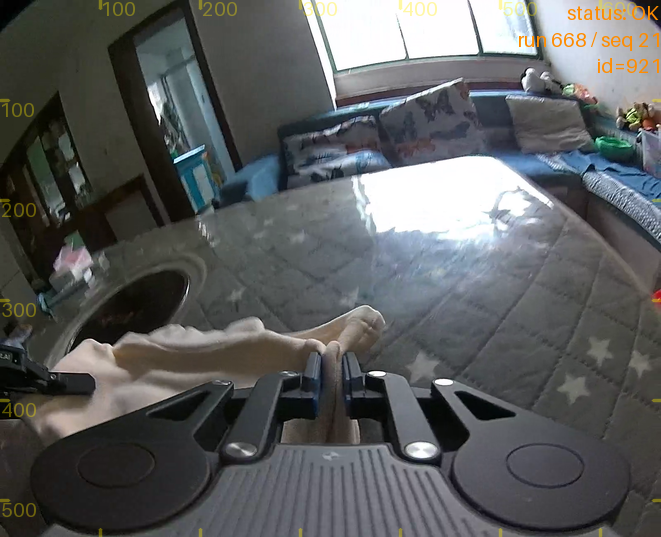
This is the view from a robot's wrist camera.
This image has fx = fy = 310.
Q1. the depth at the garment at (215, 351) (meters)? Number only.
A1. 0.190

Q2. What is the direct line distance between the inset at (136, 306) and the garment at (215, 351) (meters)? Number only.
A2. 0.283

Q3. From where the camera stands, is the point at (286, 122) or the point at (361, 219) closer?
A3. point at (361, 219)

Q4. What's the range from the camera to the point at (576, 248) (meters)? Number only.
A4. 0.233

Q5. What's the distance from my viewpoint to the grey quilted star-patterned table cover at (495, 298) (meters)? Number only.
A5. 0.220

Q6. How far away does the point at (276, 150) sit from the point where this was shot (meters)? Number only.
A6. 2.046

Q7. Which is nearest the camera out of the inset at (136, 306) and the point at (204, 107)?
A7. inset at (136, 306)

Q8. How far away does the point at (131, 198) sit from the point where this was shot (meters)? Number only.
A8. 2.223

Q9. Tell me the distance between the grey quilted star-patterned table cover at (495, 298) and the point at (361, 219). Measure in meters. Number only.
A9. 0.219

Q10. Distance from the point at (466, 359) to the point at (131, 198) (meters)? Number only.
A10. 2.874

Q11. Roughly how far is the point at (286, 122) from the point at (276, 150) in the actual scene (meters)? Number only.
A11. 0.225

